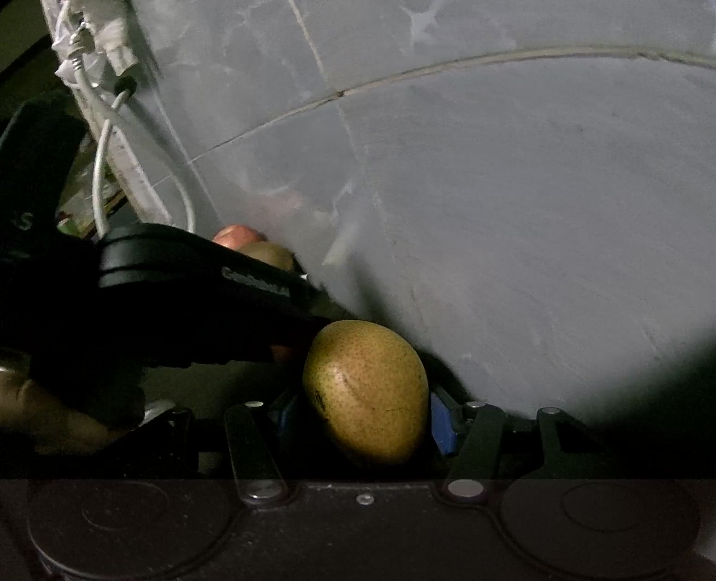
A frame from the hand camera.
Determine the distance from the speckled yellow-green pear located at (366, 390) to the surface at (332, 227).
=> 9.3 centimetres
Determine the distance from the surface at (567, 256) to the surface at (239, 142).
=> 23.1 centimetres
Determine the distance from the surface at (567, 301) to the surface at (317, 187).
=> 12.3 centimetres
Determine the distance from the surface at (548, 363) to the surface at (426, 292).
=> 5.7 centimetres
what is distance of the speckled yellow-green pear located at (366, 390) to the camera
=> 11.4 centimetres
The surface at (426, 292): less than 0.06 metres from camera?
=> no
